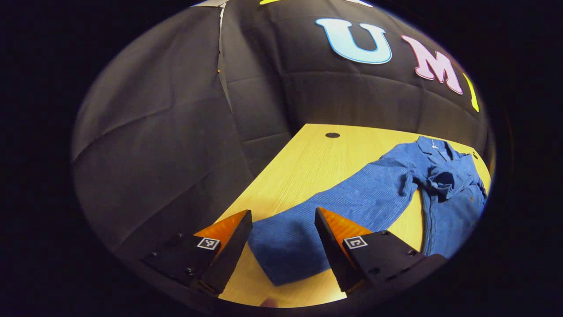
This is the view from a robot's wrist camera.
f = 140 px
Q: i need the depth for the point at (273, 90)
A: 24.5 in
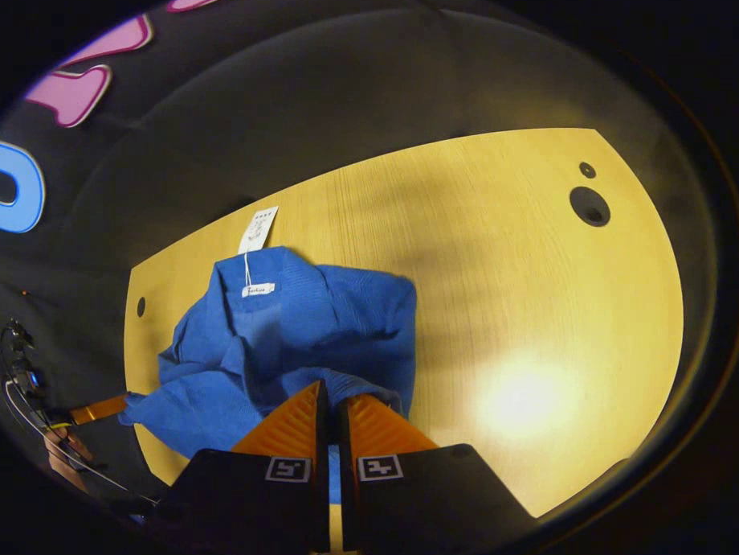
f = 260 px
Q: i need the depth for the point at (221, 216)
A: 15.6 in
